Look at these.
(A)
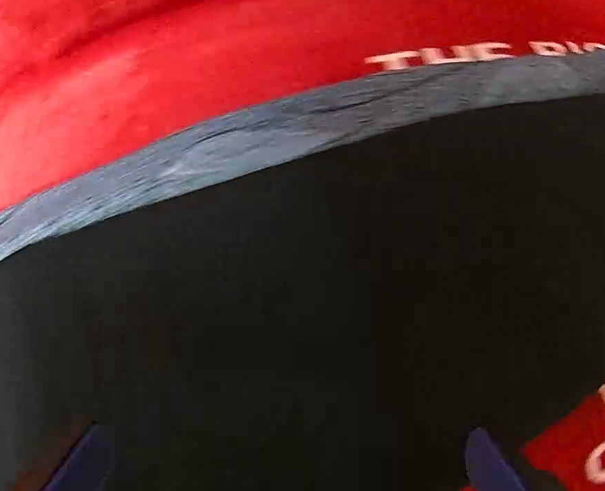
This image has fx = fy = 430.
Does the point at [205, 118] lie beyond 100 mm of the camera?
Yes
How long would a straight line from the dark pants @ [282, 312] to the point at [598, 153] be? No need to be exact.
Just about 184 mm.
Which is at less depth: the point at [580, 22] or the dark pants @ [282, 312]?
The dark pants @ [282, 312], I think.
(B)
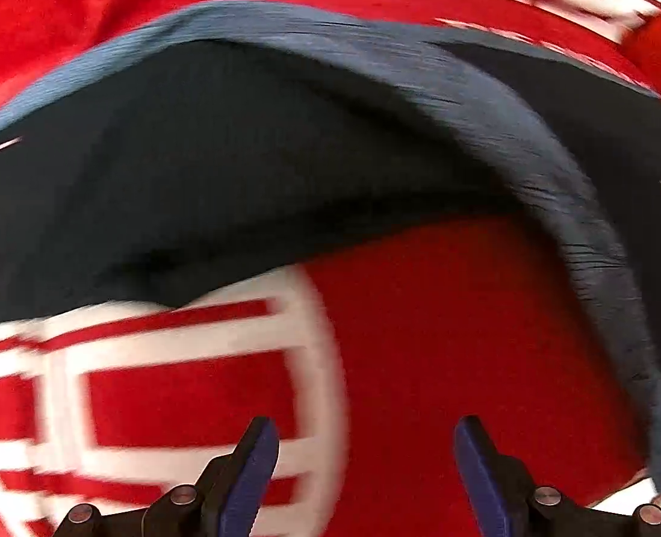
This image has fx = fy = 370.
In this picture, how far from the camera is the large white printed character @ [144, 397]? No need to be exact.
The depth is 130 mm.
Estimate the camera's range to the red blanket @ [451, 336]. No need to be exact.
Approximately 148 mm.
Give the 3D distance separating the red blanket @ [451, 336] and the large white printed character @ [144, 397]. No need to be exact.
I'd say 129 mm.
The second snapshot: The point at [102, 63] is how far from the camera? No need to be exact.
Approximately 202 mm.
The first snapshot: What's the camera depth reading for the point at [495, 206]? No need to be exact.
Depth: 173 mm.
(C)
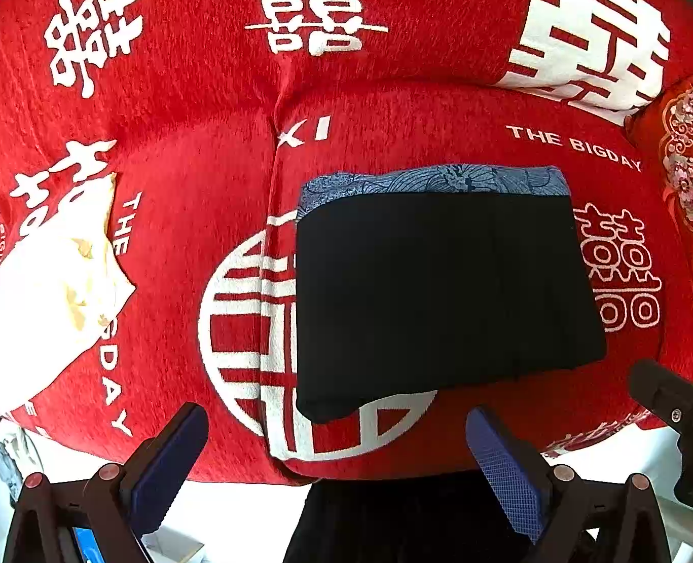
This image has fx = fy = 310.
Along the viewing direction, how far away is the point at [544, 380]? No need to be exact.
The point at [544, 380] sits about 277 mm away.
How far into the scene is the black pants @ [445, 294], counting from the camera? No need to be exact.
About 225 mm.
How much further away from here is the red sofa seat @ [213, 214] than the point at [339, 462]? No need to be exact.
Looks like 71 mm.
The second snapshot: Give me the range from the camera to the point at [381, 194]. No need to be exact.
The depth is 163 mm.
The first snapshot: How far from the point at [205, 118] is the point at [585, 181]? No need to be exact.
Roughly 189 mm in a straight line.
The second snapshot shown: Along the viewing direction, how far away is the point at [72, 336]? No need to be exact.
It's 136 mm away.
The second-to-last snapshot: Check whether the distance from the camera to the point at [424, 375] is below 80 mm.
No
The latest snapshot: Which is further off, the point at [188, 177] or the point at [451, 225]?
the point at [188, 177]
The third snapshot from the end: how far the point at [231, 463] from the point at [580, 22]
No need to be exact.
The distance is about 347 mm.
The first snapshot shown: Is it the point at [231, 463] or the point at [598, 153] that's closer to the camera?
The point at [231, 463] is nearer the lens.
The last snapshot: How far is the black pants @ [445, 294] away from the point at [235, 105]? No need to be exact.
Close to 409 mm.
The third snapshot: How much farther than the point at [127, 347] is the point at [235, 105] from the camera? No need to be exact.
The gap is 104 mm.
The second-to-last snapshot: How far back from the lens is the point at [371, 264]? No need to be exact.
About 154 mm.
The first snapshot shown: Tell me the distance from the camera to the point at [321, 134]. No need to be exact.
About 189 mm from the camera.
